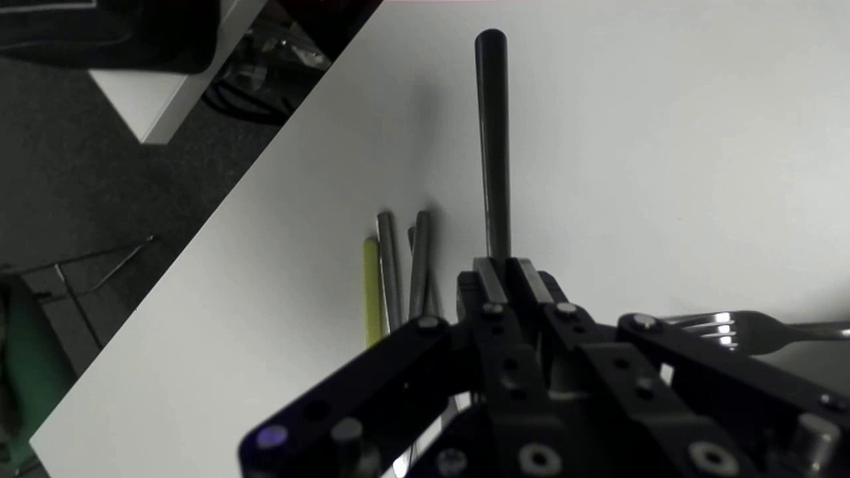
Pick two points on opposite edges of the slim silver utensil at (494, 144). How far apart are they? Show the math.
Actual size ≈ 8.7 cm
Opposite edges: (490, 29), (500, 261)
Size in pixels = √((500 - 490)² + (261 - 29)²) = 232 px
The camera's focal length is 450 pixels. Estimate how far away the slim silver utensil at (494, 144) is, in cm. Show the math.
Distance from the camera = focal length · actual size / size in pixels = 450 · 8.7 / 232 = 16.9 cm
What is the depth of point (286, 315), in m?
0.37
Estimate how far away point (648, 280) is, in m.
0.27
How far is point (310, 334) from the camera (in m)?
0.36
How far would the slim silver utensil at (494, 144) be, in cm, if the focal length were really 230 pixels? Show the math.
Distance from the camera = focal length · actual size / size in pixels = 230 · 8.7 / 232 = 8.6 cm
